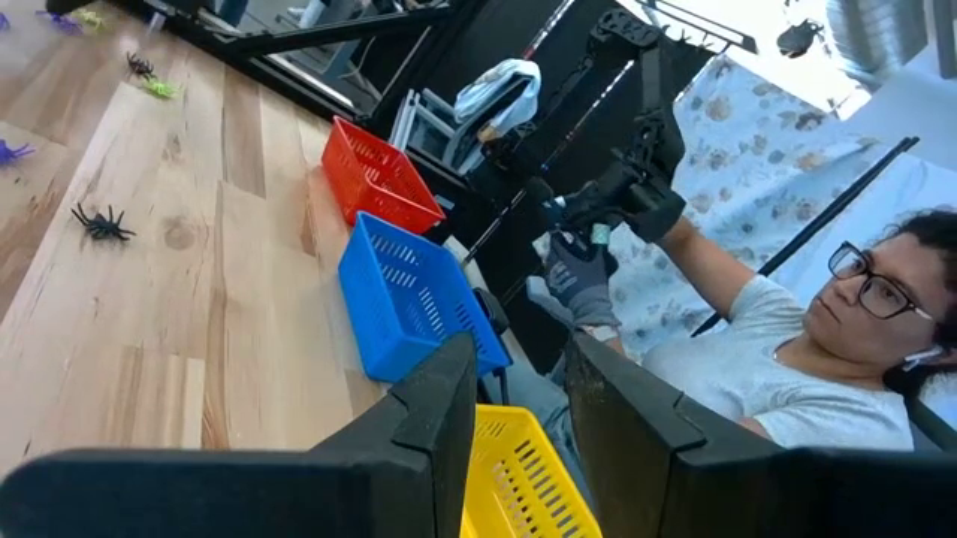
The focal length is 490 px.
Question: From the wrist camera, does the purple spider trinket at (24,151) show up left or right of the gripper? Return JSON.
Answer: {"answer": "left"}

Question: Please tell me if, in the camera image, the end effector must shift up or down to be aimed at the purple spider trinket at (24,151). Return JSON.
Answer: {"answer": "up"}

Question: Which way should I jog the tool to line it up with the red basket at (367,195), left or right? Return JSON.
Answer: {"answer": "left"}

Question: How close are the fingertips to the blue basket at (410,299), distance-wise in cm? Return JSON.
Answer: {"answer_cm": 38.3}

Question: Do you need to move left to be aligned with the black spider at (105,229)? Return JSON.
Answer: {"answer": true}

